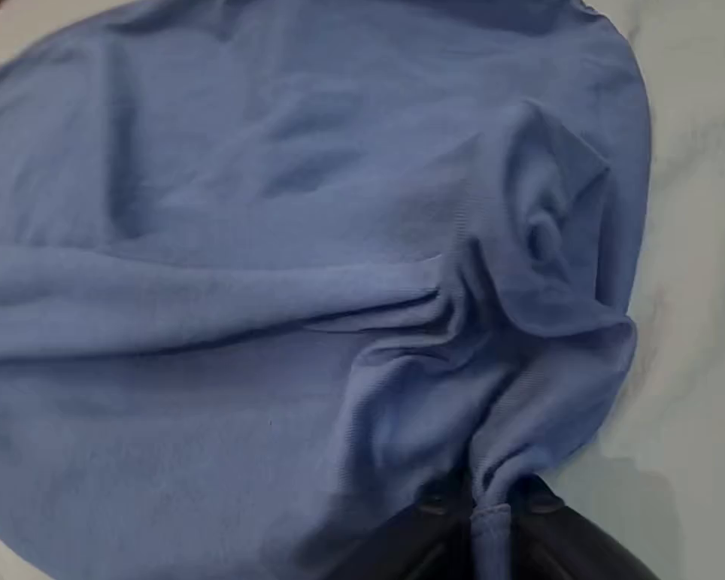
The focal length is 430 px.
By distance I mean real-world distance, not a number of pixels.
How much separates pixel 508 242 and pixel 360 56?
12.4 cm

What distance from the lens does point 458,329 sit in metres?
0.113

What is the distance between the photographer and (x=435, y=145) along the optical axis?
0.477ft

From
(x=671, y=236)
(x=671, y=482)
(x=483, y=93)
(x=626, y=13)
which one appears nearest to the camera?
(x=671, y=482)

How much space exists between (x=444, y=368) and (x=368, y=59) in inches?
5.50

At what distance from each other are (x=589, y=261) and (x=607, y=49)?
0.381 feet

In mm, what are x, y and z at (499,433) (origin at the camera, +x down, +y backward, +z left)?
(37, -100, -33)

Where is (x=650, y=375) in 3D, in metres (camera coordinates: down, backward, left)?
(0.025, -0.099, -0.080)

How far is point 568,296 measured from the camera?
103mm

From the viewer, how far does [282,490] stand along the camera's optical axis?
0.371 ft

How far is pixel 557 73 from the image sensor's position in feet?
0.492

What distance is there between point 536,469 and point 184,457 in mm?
106

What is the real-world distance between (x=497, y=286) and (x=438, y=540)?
6.3 cm

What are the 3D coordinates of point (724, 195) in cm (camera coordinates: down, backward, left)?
(-3.8, -11.6, -13.2)

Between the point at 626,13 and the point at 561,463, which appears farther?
the point at 626,13

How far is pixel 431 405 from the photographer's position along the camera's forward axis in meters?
0.111

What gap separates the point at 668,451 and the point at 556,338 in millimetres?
46

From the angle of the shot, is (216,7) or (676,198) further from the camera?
(216,7)

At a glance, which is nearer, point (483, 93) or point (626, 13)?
point (483, 93)

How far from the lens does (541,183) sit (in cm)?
11.1

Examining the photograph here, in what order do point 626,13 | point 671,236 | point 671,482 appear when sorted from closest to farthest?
point 671,482 → point 671,236 → point 626,13

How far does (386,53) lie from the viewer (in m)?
0.175

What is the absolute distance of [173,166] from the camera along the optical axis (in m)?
0.175
